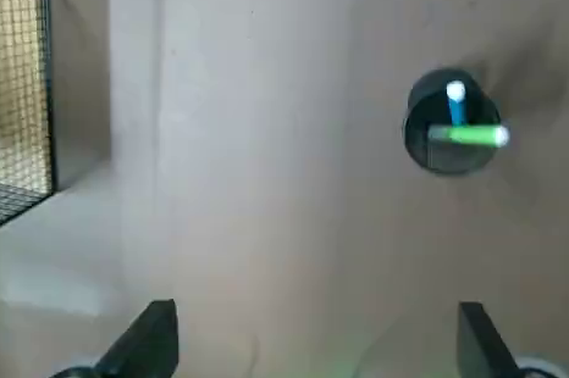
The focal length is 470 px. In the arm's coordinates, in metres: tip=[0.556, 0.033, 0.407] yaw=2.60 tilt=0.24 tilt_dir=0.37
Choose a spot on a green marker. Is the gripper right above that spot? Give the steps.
Green marker: pixel (492, 137)
Where the gripper would land: (392, 81)
Error right in the image ≈ 0.096 m
Error up in the image ≈ -0.027 m
Image right, in the arm's axes = (cos(yaw), sin(yaw)) = (cos(2.60), sin(2.60)) = (-0.857, 0.516)
Image up, in the arm's axes = (-sin(yaw), cos(yaw)) = (-0.516, -0.857)
Move = error right · image right + error up · image up = 0.096 · (-0.857, 0.516) + (-0.027) · (-0.516, -0.857) = (-0.068, 0.073) m
Target = tip + move = (0.556, 0.033) + (-0.068, 0.073) = (0.488, 0.106) m
Distance to move = √((-0.068)² + 0.073²) = 0.100 m
Lined up (within 0.02 m)? 0.100 ≥ 0.02, so no
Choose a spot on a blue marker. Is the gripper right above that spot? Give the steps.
Blue marker: pixel (457, 92)
Where the gripper would land: (392, 81)
Error right in the image ≈ 0.063 m
Error up in the image ≈ 0.014 m, ignoring height (the point only appears below the landing spot because of the viewpoint)
Image right, in the arm's axes = (cos(yaw), sin(yaw)) = (cos(2.60), sin(2.60)) = (-0.857, 0.516)
Image up, in the arm's axes = (-sin(yaw), cos(yaw)) = (-0.516, -0.857)
Move = error right · image right + error up · image up = 0.063 · (-0.857, 0.516) + 0.014 · (-0.516, -0.857) = (-0.061, 0.021) m
Target = tip + move = (0.556, 0.033) + (-0.061, 0.021) = (0.495, 0.054) m
Distance to move = √((-0.061)² + 0.021²) = 0.065 m
Lined up (within 0.02 m)? 0.065 ≥ 0.02, so no
